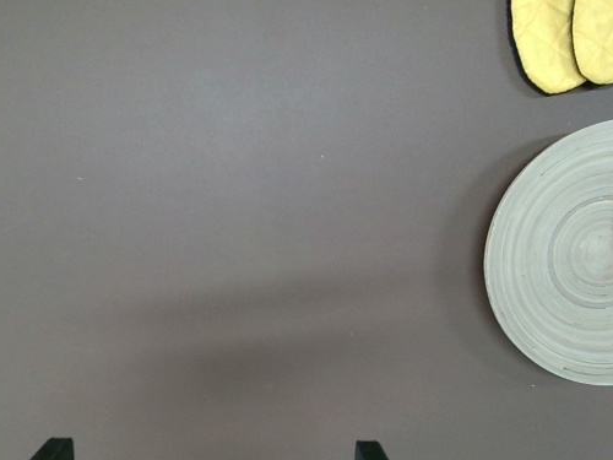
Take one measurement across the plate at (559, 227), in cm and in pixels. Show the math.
Actual size ≈ 26.4 cm
Edge pixels: (559, 140), (559, 374)
Size in the image = 374 - 140 = 234 px
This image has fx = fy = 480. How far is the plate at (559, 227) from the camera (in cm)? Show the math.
Distance = focal length * actual size / size in the image = 480 * 26.4 / 234 = 54.2 cm
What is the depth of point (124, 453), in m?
0.60
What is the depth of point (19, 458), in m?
0.60
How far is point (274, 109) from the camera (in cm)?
52.9
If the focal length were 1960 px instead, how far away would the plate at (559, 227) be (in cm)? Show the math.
Distance = focal length * actual size / size in the image = 1960 * 26.4 / 234 = 221.1 cm
